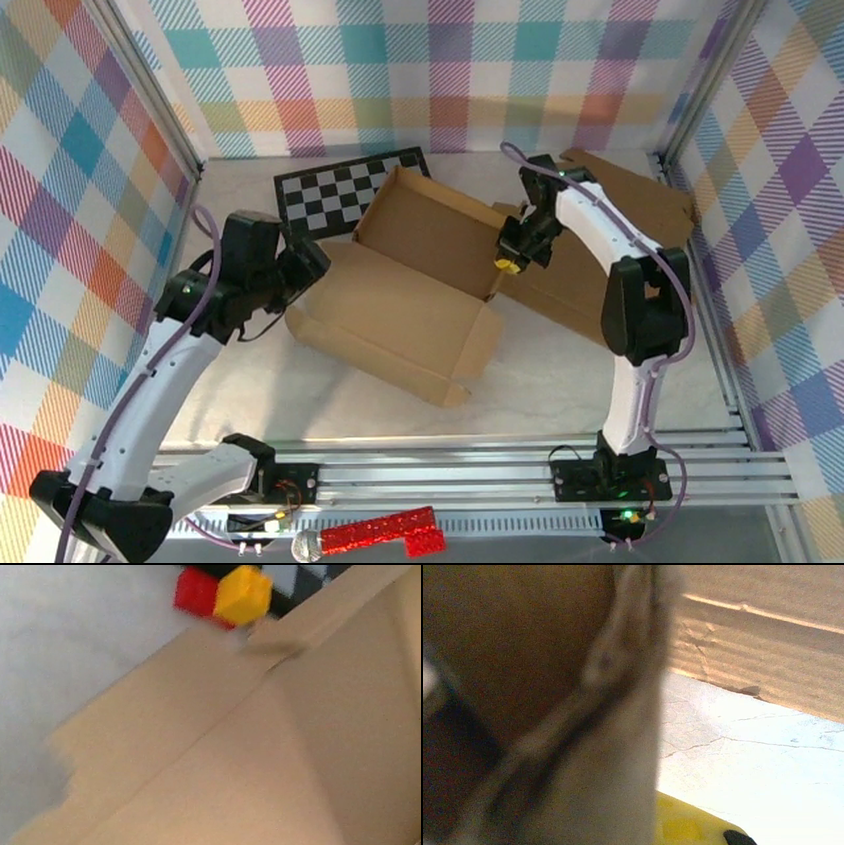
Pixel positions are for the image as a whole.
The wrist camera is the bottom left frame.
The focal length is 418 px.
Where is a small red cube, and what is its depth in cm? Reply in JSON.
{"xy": [196, 592], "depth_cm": 36.7}
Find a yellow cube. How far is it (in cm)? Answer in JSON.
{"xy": [244, 594], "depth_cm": 34.7}
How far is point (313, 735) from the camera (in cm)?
30.5
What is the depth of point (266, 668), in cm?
22.3
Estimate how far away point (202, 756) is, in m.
0.205
